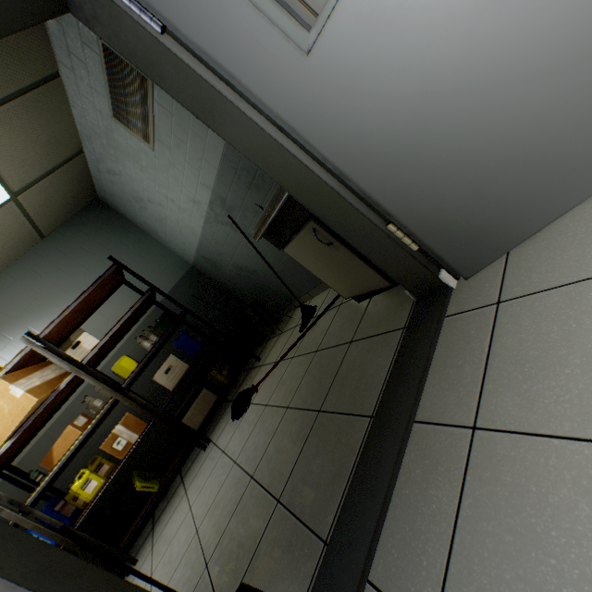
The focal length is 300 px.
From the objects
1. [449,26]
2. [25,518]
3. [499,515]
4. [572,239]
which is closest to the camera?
[499,515]

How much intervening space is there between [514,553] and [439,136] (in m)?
1.21

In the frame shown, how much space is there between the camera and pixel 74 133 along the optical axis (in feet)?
10.9

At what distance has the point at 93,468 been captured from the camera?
10.6 feet

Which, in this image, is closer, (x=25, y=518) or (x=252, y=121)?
(x=252, y=121)

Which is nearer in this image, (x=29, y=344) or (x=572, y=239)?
(x=572, y=239)

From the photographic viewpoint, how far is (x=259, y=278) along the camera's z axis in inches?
159

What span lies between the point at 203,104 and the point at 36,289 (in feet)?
13.1

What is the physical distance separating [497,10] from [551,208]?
665mm

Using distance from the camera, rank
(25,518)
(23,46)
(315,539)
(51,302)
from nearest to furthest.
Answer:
(315,539), (23,46), (25,518), (51,302)

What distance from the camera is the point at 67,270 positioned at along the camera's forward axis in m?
4.05

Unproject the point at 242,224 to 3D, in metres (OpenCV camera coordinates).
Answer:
(-0.58, -0.78, 3.23)

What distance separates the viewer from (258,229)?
203cm

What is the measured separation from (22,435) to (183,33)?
3.98 meters

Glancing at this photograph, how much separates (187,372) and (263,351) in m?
1.06

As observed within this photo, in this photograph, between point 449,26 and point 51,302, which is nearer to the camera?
point 449,26

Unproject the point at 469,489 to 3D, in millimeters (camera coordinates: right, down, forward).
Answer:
(473, 529, 808)

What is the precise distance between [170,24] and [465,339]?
5.43 feet

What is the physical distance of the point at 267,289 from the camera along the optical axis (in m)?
4.16

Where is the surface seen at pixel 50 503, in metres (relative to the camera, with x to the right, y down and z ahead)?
(-2.60, 2.20, 3.13)

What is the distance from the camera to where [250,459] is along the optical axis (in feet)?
7.19

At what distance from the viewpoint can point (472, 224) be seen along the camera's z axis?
1.19 m

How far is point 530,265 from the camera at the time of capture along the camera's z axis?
3.67 feet
